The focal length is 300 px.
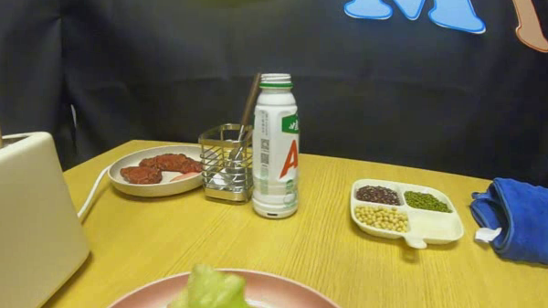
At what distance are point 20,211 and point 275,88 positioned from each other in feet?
1.002

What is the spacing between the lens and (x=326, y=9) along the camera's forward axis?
624mm

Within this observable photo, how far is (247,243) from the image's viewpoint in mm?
335

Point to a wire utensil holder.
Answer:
(226, 164)

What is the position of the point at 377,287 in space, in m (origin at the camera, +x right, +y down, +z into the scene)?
(0.108, 0.143, 0.255)

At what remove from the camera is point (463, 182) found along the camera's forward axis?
502mm

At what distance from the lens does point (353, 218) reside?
0.361 m

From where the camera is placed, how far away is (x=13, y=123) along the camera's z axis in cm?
62.3

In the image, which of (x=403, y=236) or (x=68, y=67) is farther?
(x=68, y=67)

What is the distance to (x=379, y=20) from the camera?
60.5cm

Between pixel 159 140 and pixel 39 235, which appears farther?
pixel 159 140

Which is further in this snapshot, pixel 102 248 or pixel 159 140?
pixel 159 140

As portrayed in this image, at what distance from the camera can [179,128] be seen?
30.79 inches

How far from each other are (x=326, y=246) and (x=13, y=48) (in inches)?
38.68

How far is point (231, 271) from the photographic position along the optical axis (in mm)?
235

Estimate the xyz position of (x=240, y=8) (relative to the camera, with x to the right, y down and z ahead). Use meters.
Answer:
(-0.063, -0.416, 0.656)

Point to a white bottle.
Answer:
(274, 150)

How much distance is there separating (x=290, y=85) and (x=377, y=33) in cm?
41.6

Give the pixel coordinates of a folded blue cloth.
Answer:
(532, 223)

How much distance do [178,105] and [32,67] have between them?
0.507 m
